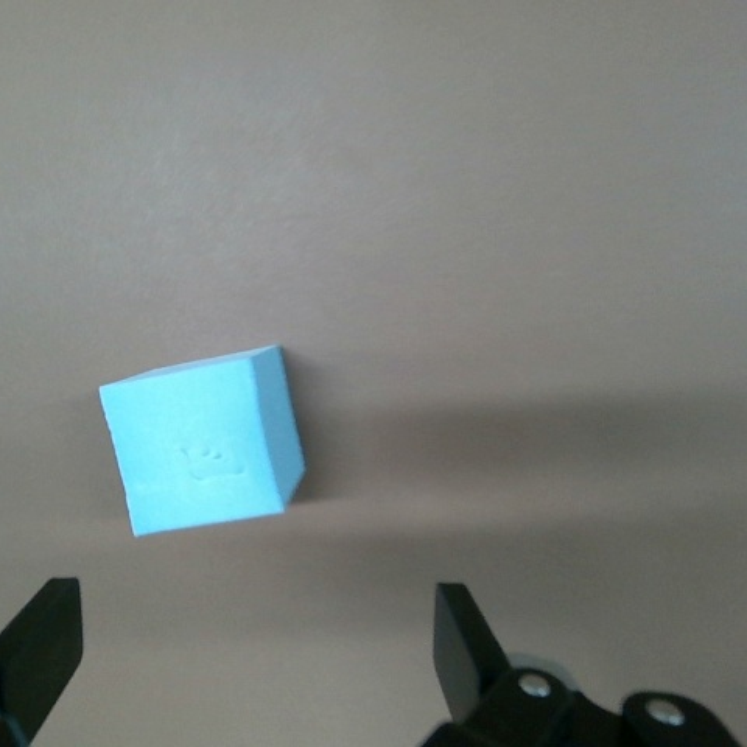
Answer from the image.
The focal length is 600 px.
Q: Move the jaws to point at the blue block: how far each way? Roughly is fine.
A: 0.02 metres to the left, 0.03 metres up
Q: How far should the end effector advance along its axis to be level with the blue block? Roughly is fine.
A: approximately 0.06 metres
